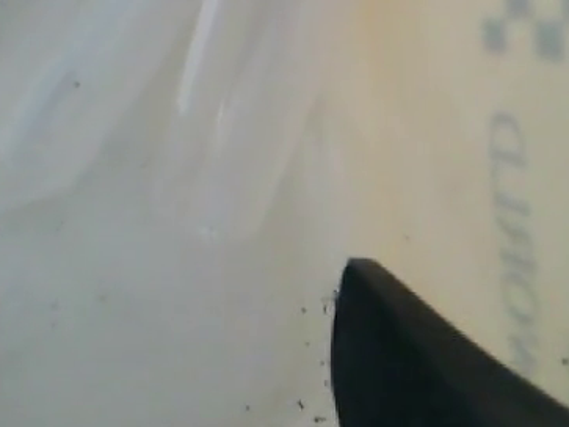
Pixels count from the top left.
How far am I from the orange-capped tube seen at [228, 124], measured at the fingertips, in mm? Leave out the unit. 78
